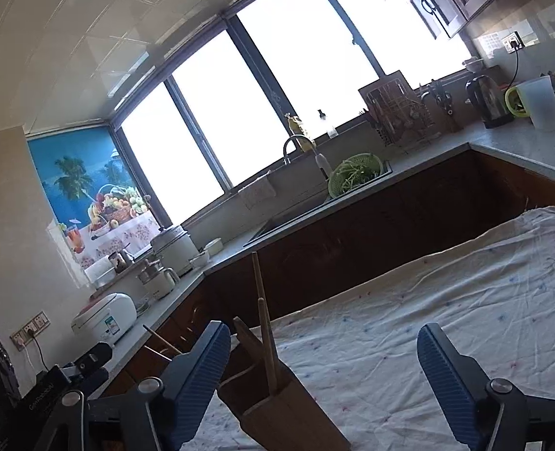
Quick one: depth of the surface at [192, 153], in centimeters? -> 220.2cm.
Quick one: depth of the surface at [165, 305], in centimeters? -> 131.2cm.
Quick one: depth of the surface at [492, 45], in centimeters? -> 111.7cm.
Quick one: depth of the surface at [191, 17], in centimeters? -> 163.1cm.
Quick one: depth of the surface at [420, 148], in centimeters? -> 129.5cm.
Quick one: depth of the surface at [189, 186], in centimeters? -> 230.7cm.
